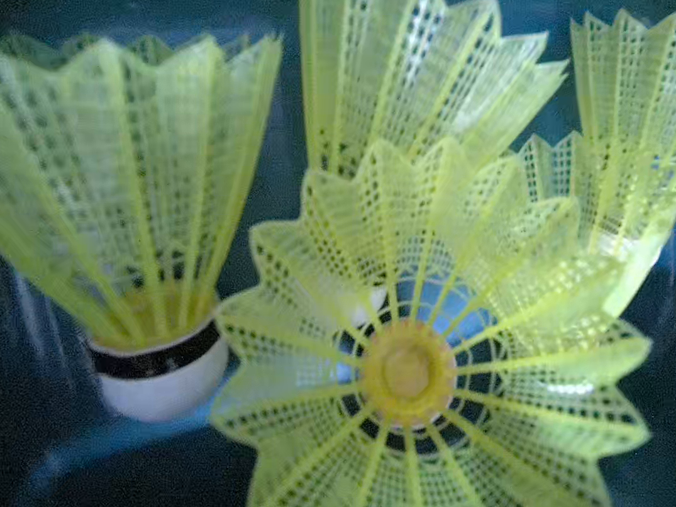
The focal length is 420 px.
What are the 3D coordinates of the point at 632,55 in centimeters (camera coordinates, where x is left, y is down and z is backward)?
(-8.9, -5.6, -11.2)

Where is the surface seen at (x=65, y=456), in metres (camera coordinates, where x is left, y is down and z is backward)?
(0.064, 0.044, -0.117)

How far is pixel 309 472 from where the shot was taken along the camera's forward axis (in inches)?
3.13

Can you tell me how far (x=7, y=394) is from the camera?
0.11 m

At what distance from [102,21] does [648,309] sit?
20.0 cm

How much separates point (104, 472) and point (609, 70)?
176mm

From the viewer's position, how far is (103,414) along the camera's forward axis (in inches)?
4.62

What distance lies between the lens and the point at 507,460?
0.08 meters

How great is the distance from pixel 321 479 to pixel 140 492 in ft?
0.22

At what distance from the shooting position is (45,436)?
11.5 cm

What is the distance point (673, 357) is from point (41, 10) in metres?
0.23

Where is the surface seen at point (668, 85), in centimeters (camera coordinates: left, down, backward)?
(-9.5, -4.5, -10.6)

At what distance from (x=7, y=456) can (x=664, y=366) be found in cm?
21.2

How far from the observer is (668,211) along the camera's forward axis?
0.12 metres

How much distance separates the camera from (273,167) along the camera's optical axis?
11.6 cm

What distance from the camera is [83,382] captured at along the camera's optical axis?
11.5 cm

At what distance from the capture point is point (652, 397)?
0.520 ft

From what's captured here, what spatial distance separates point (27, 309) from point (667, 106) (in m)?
0.17
